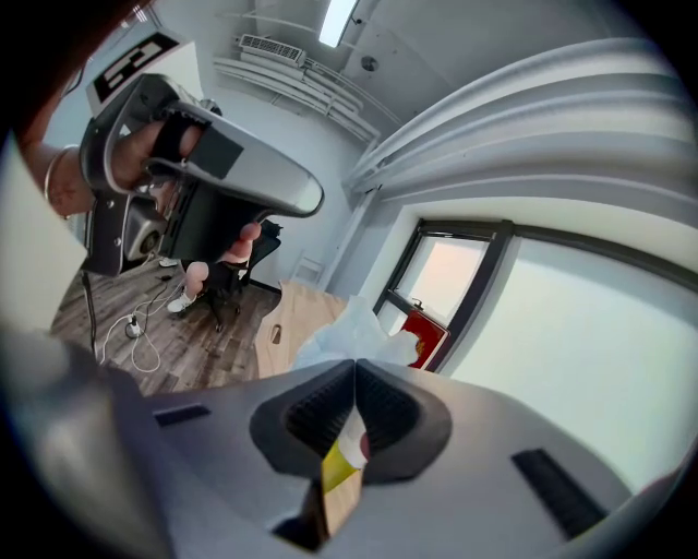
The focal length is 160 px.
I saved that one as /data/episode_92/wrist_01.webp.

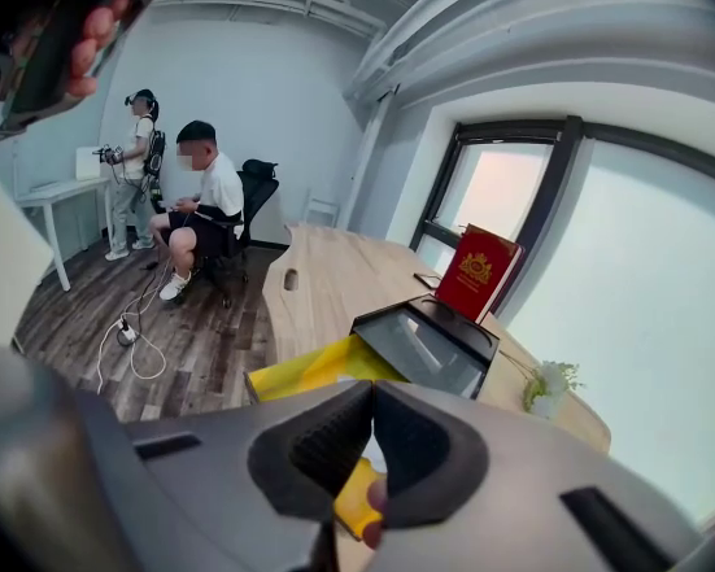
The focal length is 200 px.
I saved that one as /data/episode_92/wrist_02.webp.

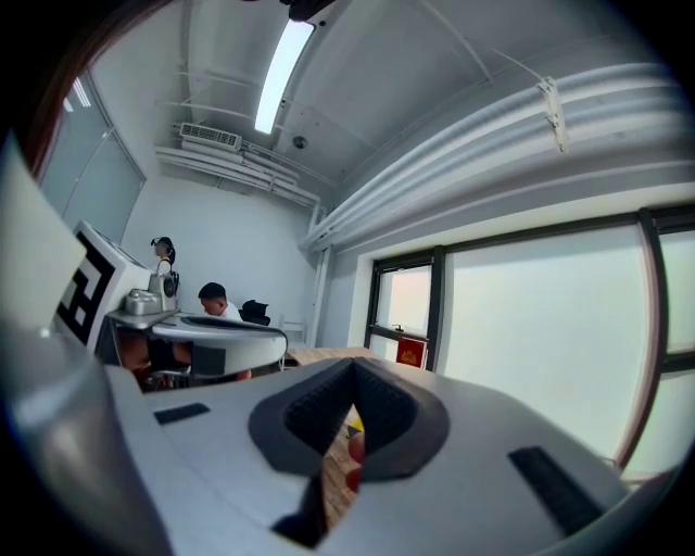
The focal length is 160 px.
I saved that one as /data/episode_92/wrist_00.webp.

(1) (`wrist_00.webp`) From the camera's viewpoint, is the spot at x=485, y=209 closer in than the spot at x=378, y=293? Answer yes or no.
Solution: Yes
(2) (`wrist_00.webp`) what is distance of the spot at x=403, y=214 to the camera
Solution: I'd say 1.43 m.
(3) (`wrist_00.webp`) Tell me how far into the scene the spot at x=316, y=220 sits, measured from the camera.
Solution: Its depth is about 2.60 m.
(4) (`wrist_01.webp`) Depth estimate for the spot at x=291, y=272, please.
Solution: About 2.50 m from the camera.
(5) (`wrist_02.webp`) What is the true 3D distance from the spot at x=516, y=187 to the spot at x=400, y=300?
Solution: About 1.05 m apart.
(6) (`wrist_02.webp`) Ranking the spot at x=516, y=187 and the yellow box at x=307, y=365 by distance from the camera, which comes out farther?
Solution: The spot at x=516, y=187 is farther.
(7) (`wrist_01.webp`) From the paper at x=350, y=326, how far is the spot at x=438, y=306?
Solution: I get 1.29 m.
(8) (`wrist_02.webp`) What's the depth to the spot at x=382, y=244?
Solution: The spot at x=382, y=244 sits about 1.15 m away.
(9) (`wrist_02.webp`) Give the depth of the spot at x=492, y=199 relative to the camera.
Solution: Looks like 1.02 m.
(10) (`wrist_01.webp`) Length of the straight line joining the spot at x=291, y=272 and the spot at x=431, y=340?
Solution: Around 2.35 m, point to point.
